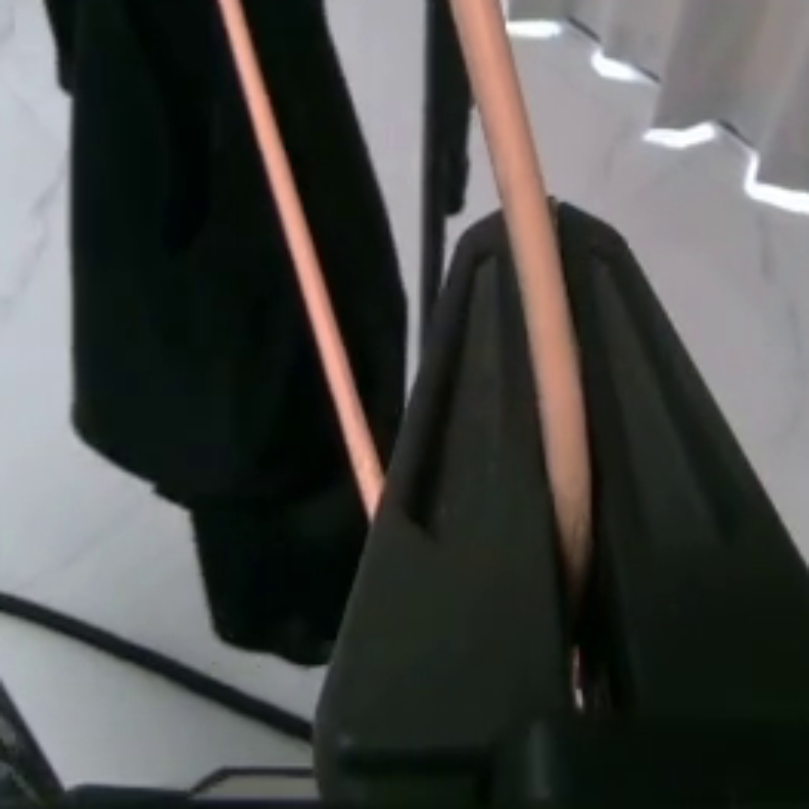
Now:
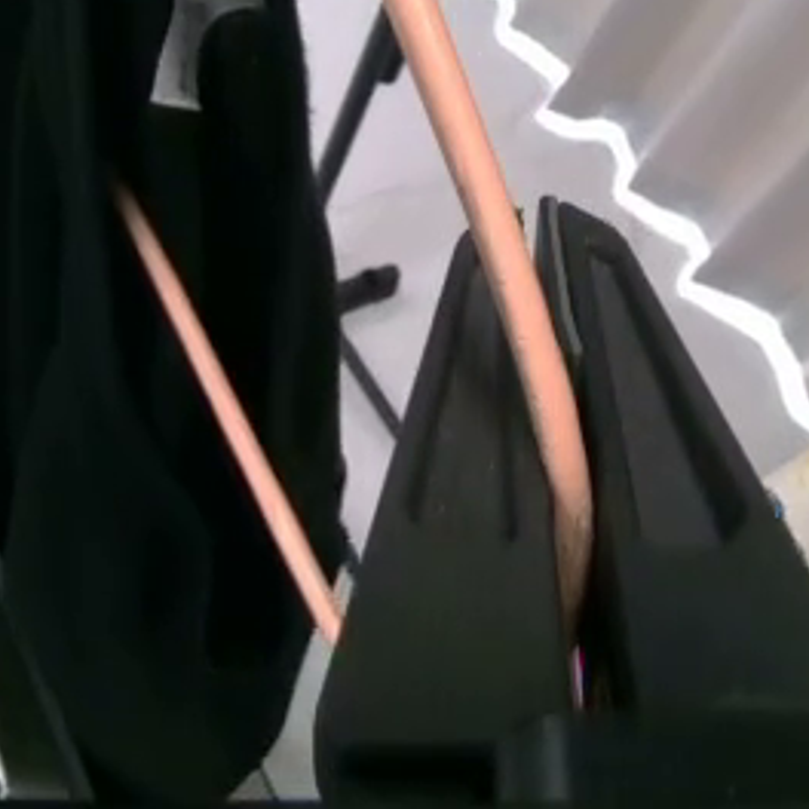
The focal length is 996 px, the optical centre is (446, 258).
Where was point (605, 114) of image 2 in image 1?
[712, 118]
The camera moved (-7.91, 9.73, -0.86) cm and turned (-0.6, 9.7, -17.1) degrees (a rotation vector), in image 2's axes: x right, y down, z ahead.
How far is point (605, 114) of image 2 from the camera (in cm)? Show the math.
Same point in image 1: (712, 118)
Lens distortion: small
Without the rotation = (712, 118) rotated by (0.6, -9.7, 17.1) degrees = (570, 170)
Shift in y = 170 − 114 = 56 px
Pixels from centre = 170 − 258 = -88 px
Depth = (focal length × move down − pixels from centre × move ahead) ÷ shift = (996 × 9.73 − (-88) × (-0.86)) ÷ 56 = (9691.08 − 75.68) ÷ 56 = 9615.4 ÷ 56 = 171.7 cm
